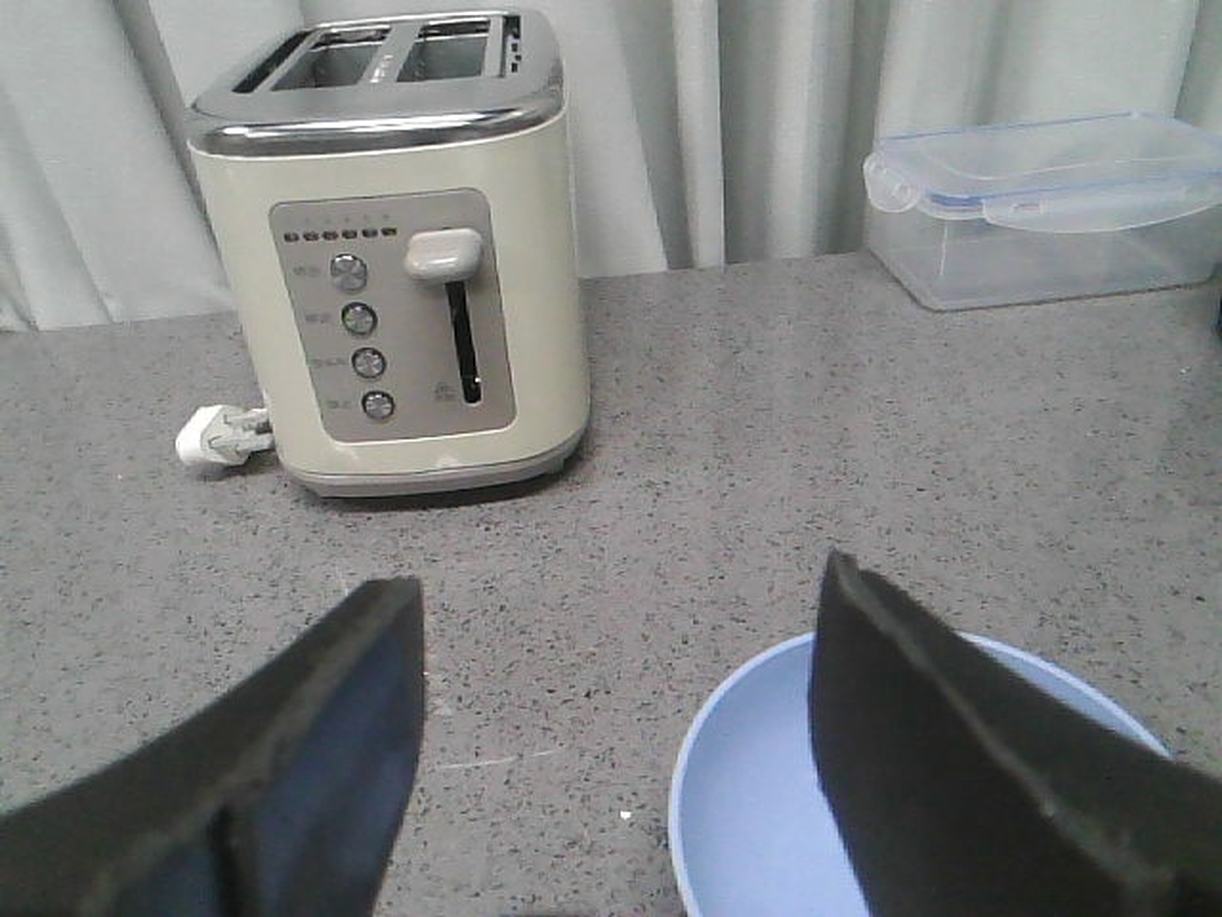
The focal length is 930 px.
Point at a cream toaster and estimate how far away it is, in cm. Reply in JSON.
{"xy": [379, 157], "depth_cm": 34.8}
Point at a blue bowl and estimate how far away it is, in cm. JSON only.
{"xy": [757, 849], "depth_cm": 27.3}
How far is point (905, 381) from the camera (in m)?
0.516
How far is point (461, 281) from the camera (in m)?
0.373
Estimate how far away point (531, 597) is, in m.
0.389
